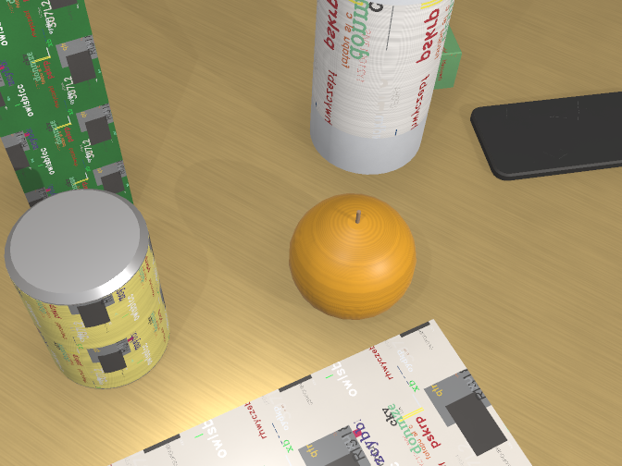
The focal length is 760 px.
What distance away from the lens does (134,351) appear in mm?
440

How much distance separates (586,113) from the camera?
2.000 feet

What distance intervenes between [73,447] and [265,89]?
317mm

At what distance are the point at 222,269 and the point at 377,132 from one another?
0.474ft

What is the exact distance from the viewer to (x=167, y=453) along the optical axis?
0.444 metres

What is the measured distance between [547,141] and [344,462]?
0.981ft

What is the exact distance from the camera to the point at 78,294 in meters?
0.378

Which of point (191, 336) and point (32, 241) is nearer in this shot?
point (32, 241)

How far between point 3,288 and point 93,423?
117mm

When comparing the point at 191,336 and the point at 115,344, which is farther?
the point at 191,336

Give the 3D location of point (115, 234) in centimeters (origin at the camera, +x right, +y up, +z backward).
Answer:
(-10.3, -0.1, -39.9)

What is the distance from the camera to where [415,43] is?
476mm

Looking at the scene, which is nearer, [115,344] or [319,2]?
[115,344]

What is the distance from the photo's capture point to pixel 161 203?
55.0 centimetres

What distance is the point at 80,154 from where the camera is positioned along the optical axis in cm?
48.0

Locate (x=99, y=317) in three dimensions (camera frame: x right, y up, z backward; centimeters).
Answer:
(-11.0, -4.4, -39.5)

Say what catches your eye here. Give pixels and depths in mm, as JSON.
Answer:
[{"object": "phone", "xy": [572, 135], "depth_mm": 595}, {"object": "can", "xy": [91, 286], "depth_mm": 381}]

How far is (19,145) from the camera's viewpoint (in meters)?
0.451
